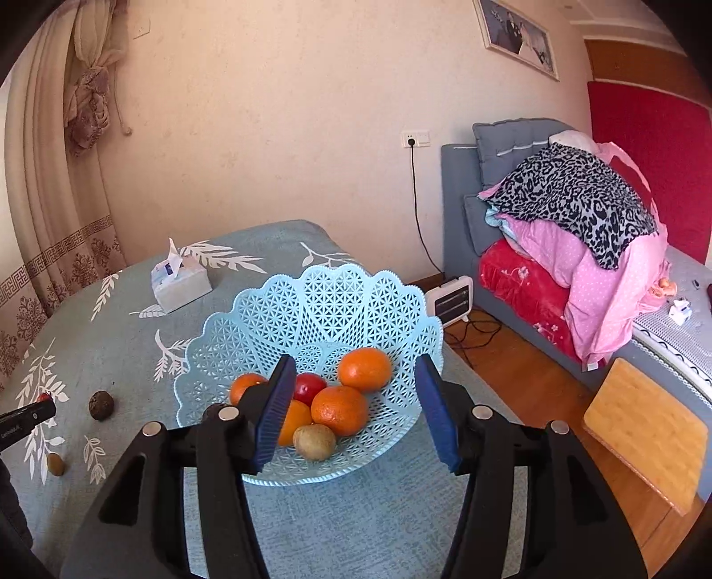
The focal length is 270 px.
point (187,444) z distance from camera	62 mm
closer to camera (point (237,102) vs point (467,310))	Point (237,102)
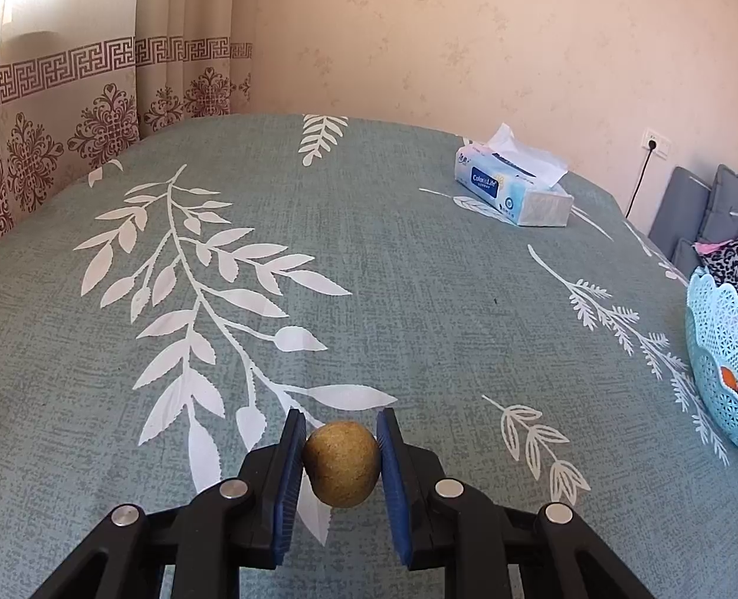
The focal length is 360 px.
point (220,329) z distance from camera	186 mm
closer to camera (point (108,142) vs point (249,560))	Point (249,560)
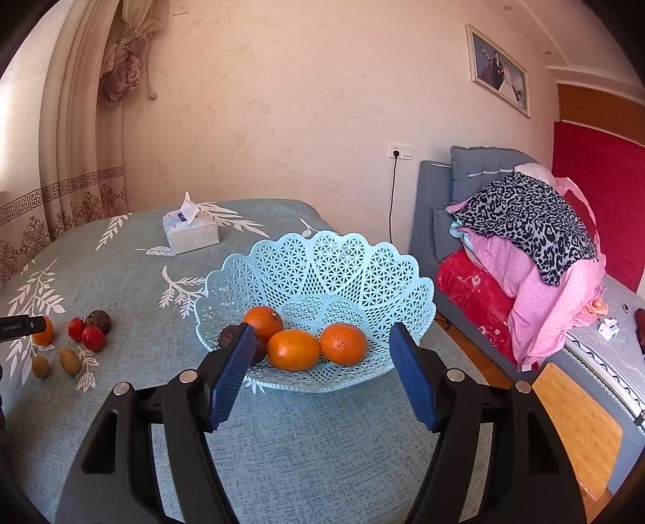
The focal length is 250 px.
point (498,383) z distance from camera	871 mm
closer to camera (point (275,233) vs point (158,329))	Point (158,329)
